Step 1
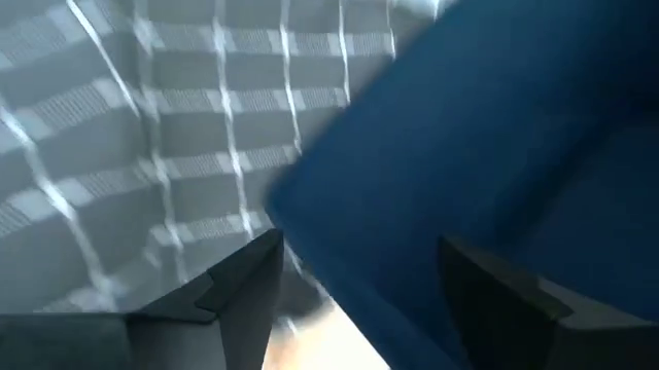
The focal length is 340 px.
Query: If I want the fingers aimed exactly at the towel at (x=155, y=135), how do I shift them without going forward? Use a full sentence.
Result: Lining up the fingers on the towel at (x=155, y=135) means moving them 0.10 meters left and 0.02 meters up.
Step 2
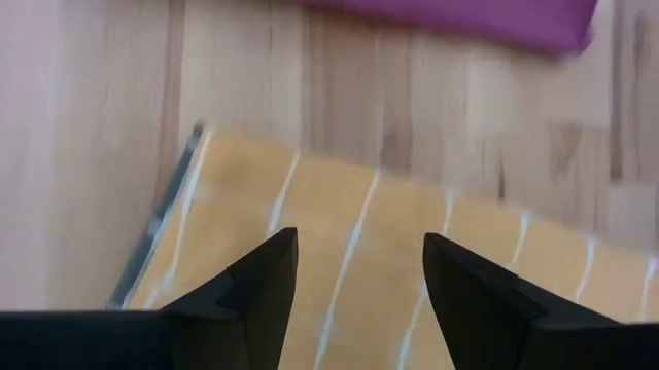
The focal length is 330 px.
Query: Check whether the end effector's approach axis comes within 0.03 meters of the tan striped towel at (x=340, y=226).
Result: Yes.
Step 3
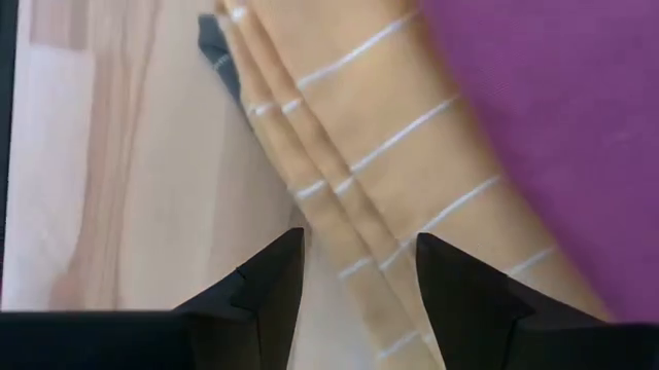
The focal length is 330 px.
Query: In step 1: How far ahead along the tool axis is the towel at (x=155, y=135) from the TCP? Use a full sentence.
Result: Ignoring sideways offset, the towel at (x=155, y=135) is ahead of the fingertips along the gripper's pointing direction by 0.07 meters.
